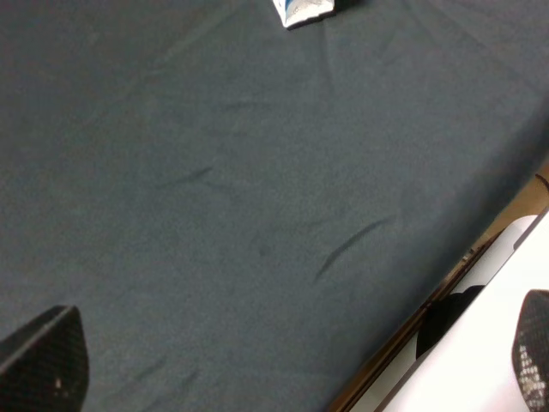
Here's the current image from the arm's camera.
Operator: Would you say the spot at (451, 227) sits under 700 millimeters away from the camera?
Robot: yes
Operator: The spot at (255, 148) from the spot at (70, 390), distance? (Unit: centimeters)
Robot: 26.3 centimeters
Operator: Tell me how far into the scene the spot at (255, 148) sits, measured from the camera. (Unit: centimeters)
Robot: 36.0 centimeters
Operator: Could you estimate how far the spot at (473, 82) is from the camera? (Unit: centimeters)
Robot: 39.1 centimeters
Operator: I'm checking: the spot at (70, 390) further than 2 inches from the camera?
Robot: yes
